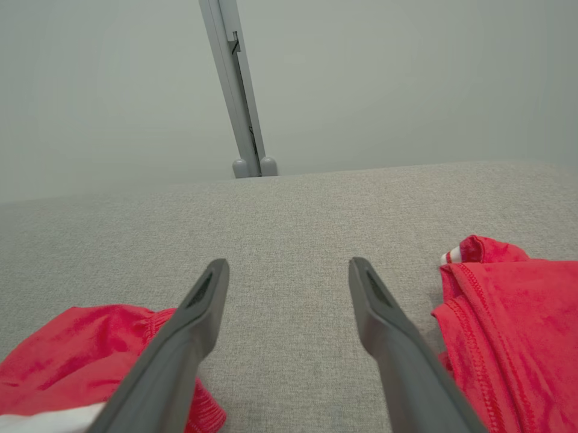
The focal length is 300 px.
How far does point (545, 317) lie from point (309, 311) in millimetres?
145

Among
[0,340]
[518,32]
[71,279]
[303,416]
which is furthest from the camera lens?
[518,32]

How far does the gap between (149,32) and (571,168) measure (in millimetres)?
740

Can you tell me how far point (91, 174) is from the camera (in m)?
0.810

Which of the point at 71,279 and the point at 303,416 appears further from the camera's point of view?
the point at 71,279

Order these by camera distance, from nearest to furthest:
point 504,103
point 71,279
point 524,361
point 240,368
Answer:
1. point 524,361
2. point 240,368
3. point 71,279
4. point 504,103

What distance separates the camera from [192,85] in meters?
0.658

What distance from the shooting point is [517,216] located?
28.7 cm

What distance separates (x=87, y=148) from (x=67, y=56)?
0.712 ft

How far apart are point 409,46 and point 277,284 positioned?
564mm

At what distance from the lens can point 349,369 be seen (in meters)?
0.185

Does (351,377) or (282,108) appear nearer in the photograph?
(351,377)

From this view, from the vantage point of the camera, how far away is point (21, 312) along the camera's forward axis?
0.843ft

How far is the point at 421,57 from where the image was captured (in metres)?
0.595

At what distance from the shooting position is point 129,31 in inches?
23.83

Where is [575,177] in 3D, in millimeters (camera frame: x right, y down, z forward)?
(336, -46, 345)

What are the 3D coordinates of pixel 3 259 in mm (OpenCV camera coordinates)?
(-340, 51, 334)

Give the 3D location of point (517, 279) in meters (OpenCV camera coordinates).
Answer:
(0.144, 0.040, 0.183)

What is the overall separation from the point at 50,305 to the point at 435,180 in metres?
0.429

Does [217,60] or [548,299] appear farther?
[217,60]

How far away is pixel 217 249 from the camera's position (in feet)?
0.955

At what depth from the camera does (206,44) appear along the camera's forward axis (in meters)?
0.612

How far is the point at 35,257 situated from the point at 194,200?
0.189 meters
